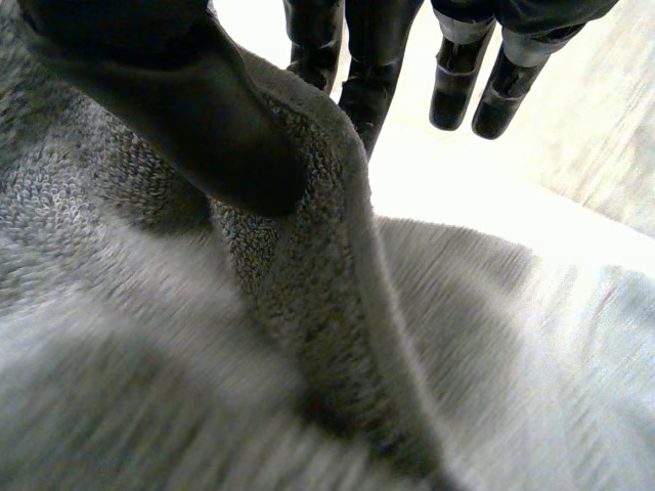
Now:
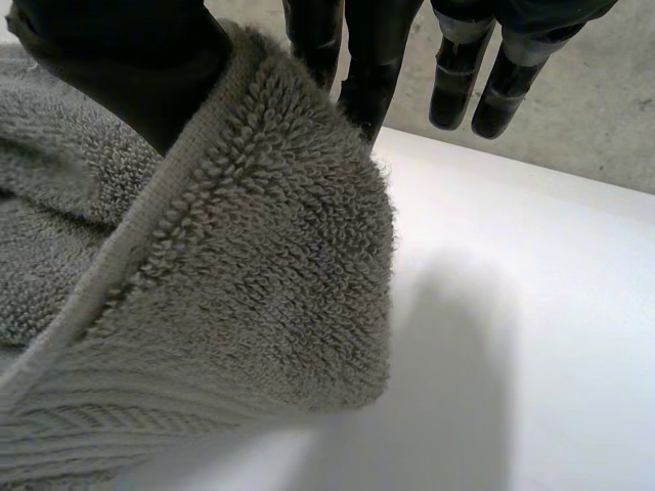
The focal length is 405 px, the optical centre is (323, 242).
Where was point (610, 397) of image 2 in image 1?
out of view
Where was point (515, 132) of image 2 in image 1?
out of view
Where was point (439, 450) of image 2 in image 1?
out of view
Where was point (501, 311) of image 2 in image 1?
out of view
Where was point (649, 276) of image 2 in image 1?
out of view
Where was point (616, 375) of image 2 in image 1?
out of view
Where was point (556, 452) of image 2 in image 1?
out of view
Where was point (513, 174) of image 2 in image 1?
out of view
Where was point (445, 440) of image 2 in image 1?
out of view
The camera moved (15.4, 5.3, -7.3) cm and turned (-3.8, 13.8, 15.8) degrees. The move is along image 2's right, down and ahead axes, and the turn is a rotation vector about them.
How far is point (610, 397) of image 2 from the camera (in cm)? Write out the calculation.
In image 1: out of view, so can't triangulate
Depth by eye ≈ 30.2 cm
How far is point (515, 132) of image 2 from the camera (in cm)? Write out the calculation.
In image 1: out of view, so can't triangulate
Depth by eye ≈ 57.9 cm
